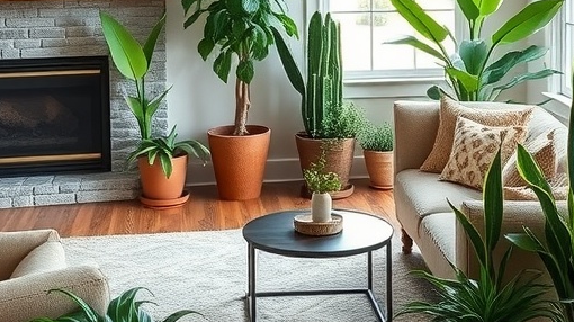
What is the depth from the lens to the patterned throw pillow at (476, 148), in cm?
443.8
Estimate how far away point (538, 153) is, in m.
3.943
